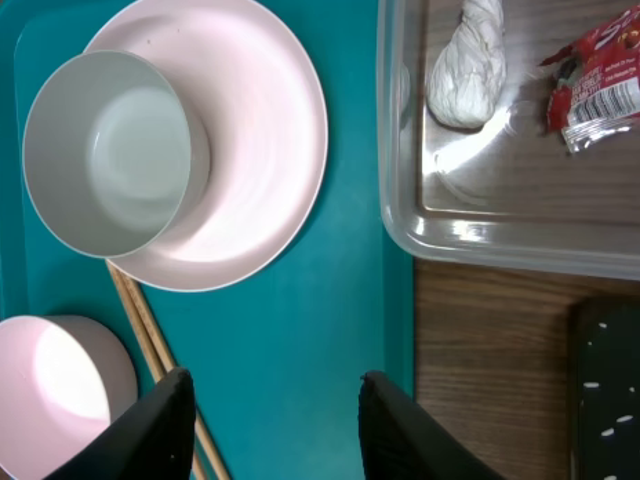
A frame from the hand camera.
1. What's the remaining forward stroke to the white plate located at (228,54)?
roughly 23.1 cm
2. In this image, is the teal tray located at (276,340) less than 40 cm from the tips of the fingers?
yes
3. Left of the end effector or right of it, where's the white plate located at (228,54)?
left
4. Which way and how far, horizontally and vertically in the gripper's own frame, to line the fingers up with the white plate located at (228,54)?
left by 3.1 cm, up by 5.5 cm
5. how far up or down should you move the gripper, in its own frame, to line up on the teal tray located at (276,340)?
down by 11.3 cm
